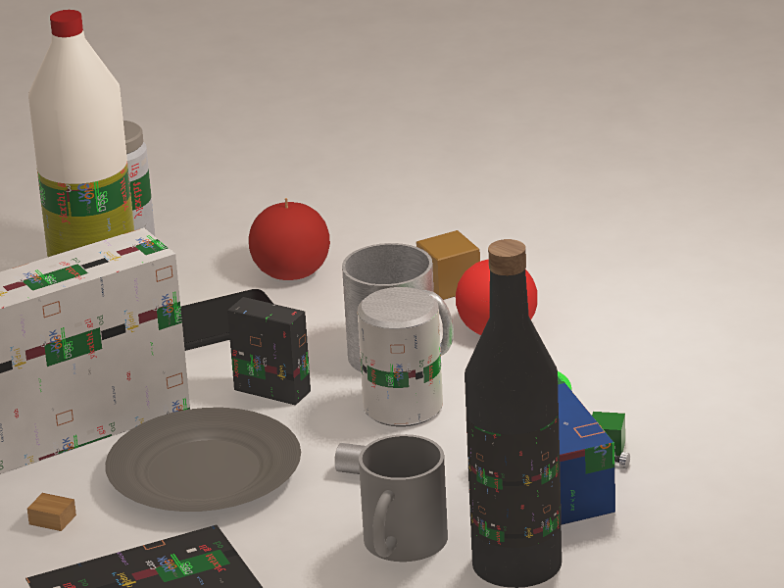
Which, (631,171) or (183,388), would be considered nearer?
(183,388)

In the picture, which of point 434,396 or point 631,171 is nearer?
point 434,396

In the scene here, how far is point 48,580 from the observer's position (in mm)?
2406

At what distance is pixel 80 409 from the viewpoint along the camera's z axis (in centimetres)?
260.6

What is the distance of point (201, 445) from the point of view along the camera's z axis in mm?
2608

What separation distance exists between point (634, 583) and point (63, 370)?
560 mm

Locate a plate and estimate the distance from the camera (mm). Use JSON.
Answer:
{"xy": [203, 459], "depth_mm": 2587}

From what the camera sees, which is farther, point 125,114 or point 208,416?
point 125,114

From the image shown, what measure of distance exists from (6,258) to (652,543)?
845 mm

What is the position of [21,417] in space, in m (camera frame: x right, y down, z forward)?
(-0.333, 0.111, 2.575)

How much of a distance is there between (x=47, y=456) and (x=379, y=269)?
1.223 feet

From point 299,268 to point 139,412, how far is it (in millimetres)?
286

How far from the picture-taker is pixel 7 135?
321.9 centimetres

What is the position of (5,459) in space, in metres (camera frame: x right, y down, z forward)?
(-0.349, 0.149, 2.584)

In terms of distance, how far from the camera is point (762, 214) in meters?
2.964

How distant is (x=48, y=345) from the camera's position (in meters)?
2.560

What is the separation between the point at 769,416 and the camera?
2614mm

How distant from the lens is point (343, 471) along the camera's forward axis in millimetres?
2556

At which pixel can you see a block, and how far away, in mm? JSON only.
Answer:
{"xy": [449, 260], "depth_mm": 2817}
